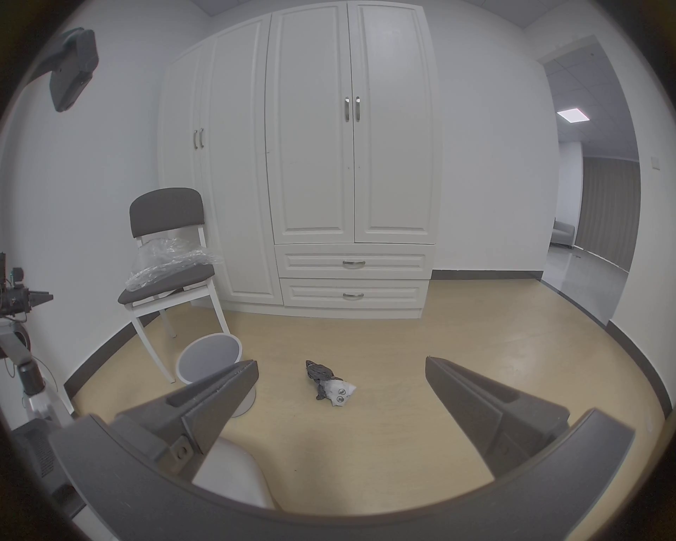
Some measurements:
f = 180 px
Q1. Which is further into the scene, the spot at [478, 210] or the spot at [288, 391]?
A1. For the spot at [478, 210] versus the spot at [288, 391], the deeper object is the spot at [478, 210].

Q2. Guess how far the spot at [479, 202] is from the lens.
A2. Relative to the camera, the spot at [479, 202] sits at a depth of 1200 millimetres.

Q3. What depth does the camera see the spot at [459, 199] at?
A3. The range from the camera to the spot at [459, 199] is 1215 millimetres.

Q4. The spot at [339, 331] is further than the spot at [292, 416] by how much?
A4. The distance from the camera to the spot at [339, 331] exceeds that to the spot at [292, 416] by 427 millimetres.

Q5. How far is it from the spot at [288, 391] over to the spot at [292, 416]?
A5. The vector from the spot at [288, 391] to the spot at [292, 416] has a length of 107 millimetres.

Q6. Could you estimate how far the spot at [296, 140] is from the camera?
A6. The z-distance from the camera to the spot at [296, 140] is 687 millimetres.

